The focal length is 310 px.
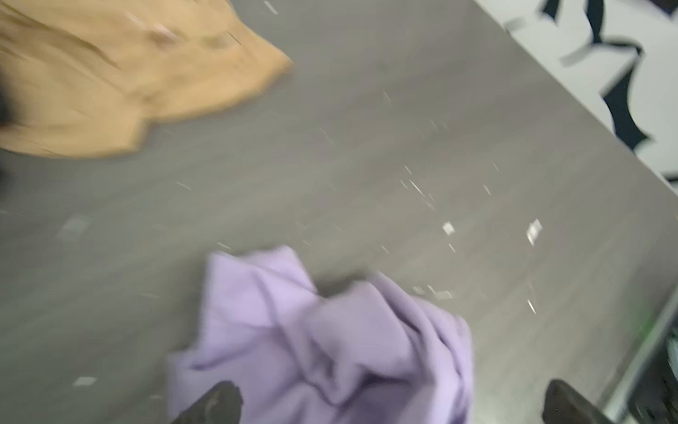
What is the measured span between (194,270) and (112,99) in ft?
0.62

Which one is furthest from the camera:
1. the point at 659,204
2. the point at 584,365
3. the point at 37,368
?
the point at 659,204

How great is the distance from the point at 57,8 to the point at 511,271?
20.97 inches

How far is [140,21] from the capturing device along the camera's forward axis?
15.52 inches

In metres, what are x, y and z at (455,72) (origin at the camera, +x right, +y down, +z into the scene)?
(0.188, -0.206, 0.480)

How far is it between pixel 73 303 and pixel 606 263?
528 mm

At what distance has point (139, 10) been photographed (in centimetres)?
39.5

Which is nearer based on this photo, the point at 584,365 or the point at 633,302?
the point at 584,365

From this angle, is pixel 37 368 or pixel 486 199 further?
pixel 486 199

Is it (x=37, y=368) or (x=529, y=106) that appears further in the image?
(x=529, y=106)

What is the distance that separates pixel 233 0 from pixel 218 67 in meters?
0.15

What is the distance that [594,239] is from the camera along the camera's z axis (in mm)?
352

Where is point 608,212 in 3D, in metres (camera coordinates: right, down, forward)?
(0.371, 0.001, 0.377)

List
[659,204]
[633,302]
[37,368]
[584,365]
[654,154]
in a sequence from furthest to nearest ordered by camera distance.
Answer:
[654,154] > [659,204] > [633,302] > [584,365] > [37,368]

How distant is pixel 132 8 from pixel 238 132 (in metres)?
0.18

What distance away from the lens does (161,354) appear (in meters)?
0.25

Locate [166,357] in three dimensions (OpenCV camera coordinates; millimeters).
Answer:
(-126, 102, 251)

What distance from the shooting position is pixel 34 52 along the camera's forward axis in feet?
1.19

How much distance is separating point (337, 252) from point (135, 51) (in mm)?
306

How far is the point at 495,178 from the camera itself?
14.99 inches

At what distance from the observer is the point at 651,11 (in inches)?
16.60

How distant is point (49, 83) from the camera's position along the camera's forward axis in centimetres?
34.6

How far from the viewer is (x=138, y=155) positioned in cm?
33.7
